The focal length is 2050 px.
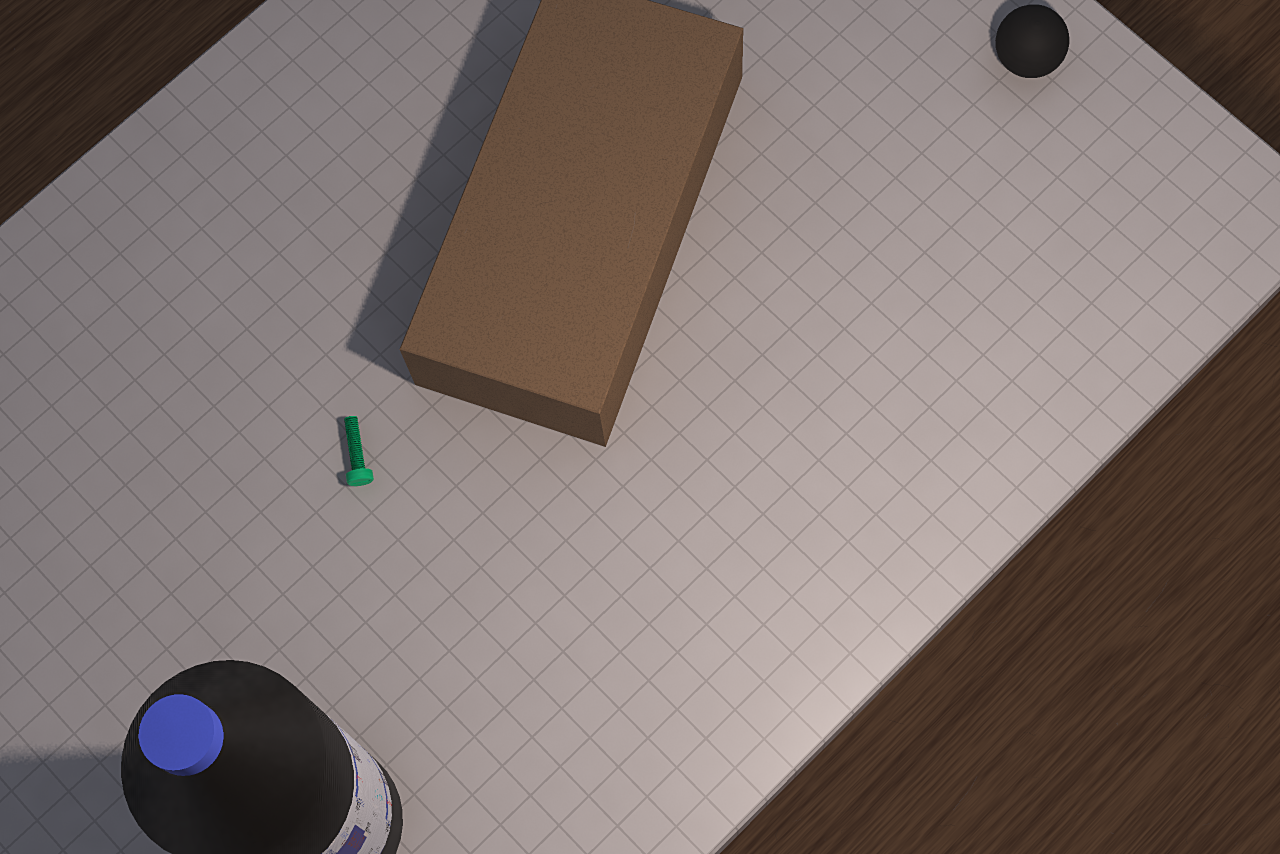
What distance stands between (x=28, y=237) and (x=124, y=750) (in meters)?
0.439

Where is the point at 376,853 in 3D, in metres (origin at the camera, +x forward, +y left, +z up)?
(1.051, 0.135, -0.218)

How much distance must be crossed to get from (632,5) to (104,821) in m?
0.541

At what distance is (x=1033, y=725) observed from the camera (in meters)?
1.861

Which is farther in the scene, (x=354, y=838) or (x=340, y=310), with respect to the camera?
(x=340, y=310)

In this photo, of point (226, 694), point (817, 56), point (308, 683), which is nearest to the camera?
point (226, 694)

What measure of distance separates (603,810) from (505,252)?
1.013 feet

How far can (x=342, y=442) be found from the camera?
3.841 feet

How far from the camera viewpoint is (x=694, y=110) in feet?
3.791

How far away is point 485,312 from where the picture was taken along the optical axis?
1124 mm

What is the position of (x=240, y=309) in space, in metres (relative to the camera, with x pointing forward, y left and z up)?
(1.197, 0.233, 0.068)

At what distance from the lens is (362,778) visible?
98.2cm

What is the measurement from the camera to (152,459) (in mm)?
1172

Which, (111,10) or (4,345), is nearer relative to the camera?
(4,345)

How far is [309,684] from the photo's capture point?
112.9cm

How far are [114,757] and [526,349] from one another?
31.7 centimetres

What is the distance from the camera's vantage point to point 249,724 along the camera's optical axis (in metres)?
0.848

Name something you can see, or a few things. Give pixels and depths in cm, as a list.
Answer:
- bottle (252,770): 84.5 cm
- box (575,212): 114.0 cm
